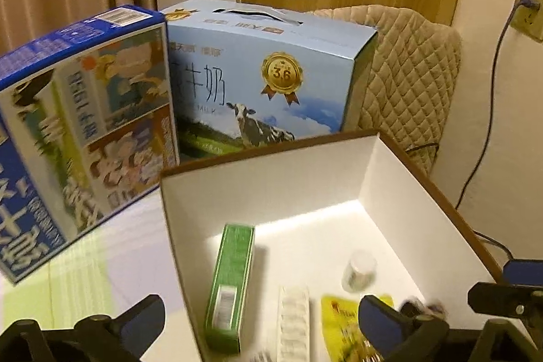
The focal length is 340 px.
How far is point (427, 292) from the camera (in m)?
0.34
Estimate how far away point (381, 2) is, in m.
0.49
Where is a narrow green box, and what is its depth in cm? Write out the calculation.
Position in the image: (225, 305)
Edge pixels: (211, 286), (246, 290)
Size in pixels = sqrt((246 - 211)^2 + (290 - 286)^2) = 35 px
True size: about 3.0 cm
Depth = focal length * true size / size in pixels = 340 * 3.0 / 35 = 29.1 cm
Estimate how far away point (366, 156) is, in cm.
38.3
